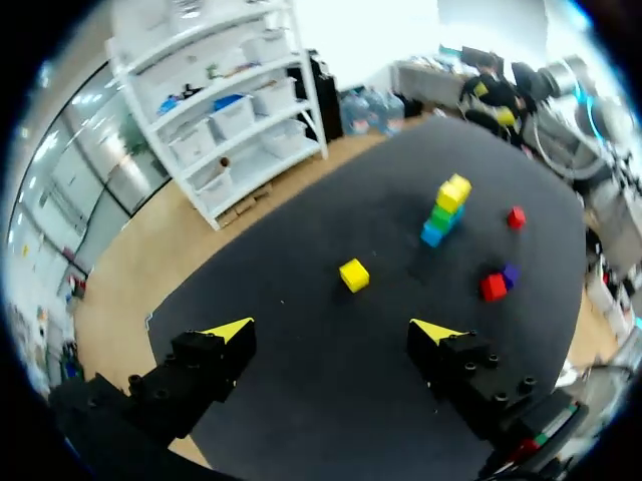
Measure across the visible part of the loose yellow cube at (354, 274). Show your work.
Actual span: about 4.5 cm
Endpoints: (345, 263), (364, 287)
Apparent span = sqrt((364 - 345)^2 + (287 - 263)^2) = 31 px
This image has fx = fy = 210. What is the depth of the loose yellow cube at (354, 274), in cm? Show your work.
Distance from the camera = focal length * actual span / apparent span = 210 * 4.5 / 31 = 30.5 cm
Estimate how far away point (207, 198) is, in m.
1.32
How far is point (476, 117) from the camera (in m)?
1.10
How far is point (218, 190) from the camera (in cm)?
134.2
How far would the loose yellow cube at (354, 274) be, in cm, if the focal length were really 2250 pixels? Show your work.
Distance from the camera = focal length * actual span / apparent span = 2250 * 4.5 / 31 = 326.6 cm
